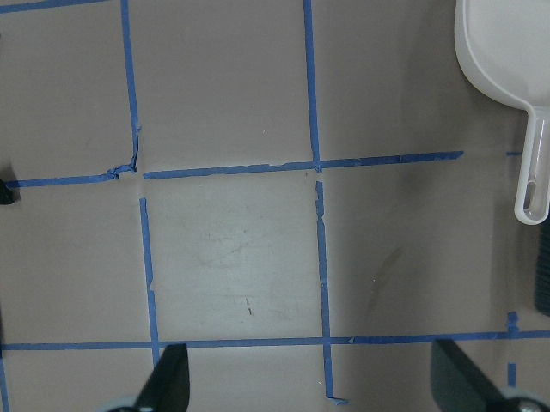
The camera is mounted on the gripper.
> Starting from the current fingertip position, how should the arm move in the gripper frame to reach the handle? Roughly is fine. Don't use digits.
Two hundred sixty-two millimetres right / fifty-one millimetres up / two hundred seventy-seven millimetres forward
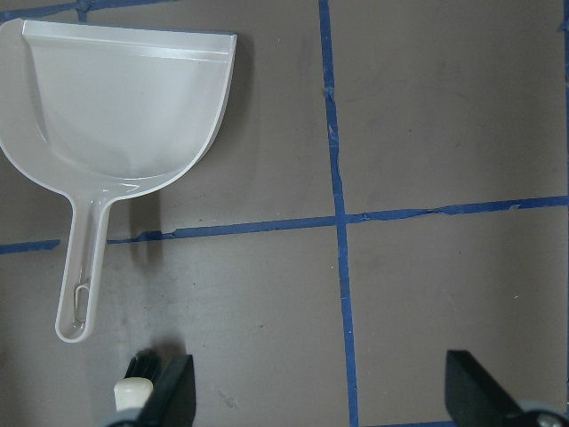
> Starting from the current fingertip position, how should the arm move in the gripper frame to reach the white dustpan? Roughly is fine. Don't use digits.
One hundred ninety-two millimetres left / one hundred thirty-three millimetres up / two hundred eighty millimetres forward
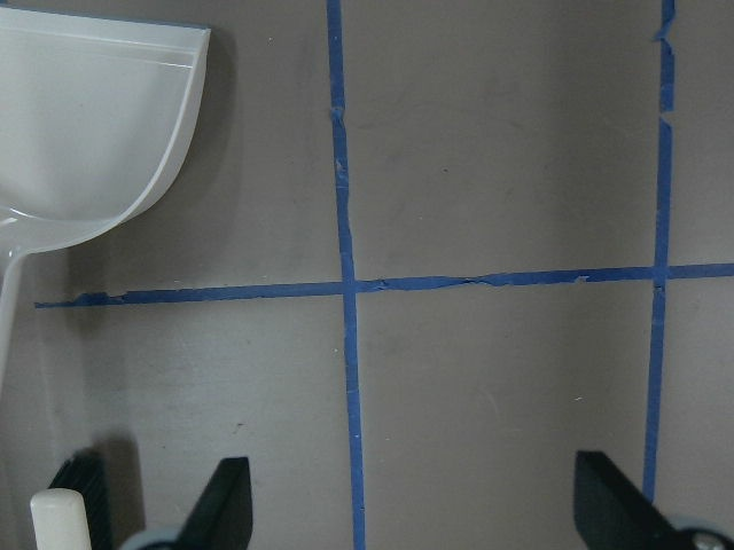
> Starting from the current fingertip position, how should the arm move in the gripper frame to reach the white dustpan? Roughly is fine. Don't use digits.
Two hundred eleven millimetres left / one hundred sixty-four millimetres up / two hundred fifty-one millimetres forward
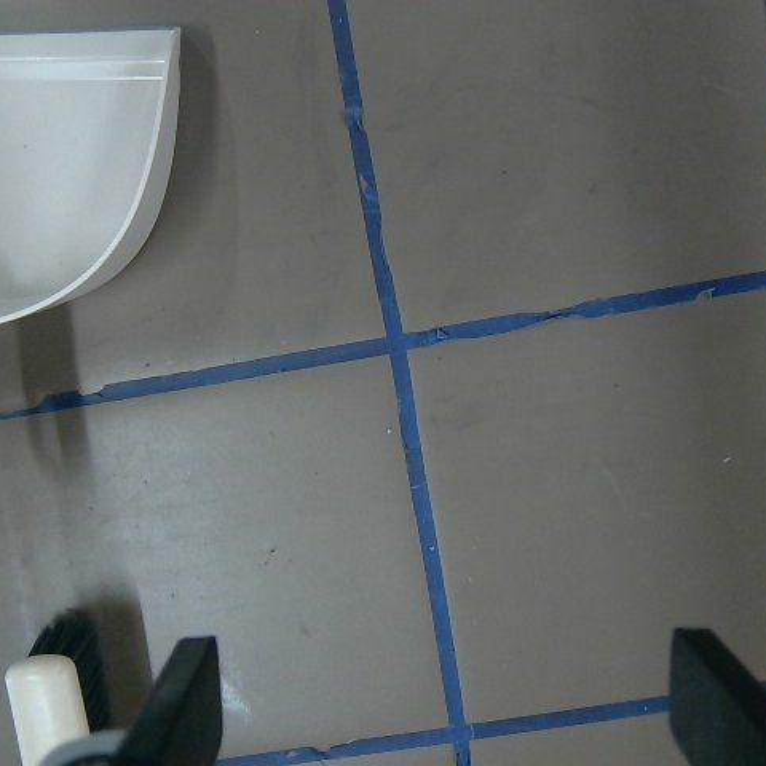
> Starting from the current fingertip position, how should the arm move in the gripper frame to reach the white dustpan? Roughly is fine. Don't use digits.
Two hundred twenty-two millimetres left / one hundred sixty-three millimetres up / two hundred eighty-six millimetres forward
